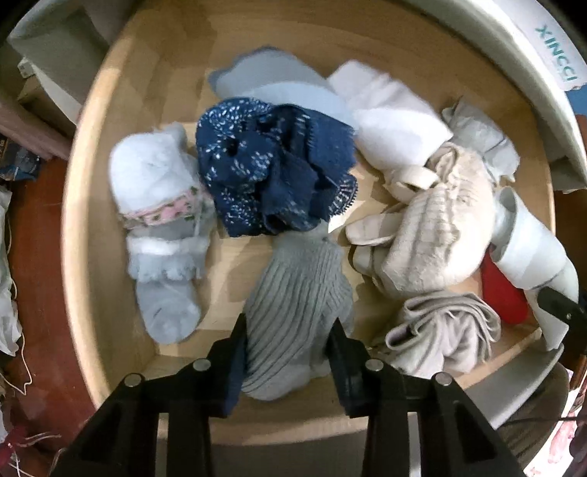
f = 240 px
- At what distance from the camera does the light wooden drawer at column 98, row 205 appear? Roughly is fine.
- around 8 centimetres
- What distance separates the point at column 161, row 167 from the camera? Roughly is fine.
- around 9 centimetres
- Along the viewing direction, how far away is the point at column 113, row 128? Roughly is fine.
- around 8 centimetres
- What distance is the point at column 221, row 196 from the camera at? Roughly is fine.
- around 12 centimetres
- Measured from the camera, is the point at column 229, row 339 farther than the point at column 161, row 129? Write 1 for yes and 0 for no.
- 0
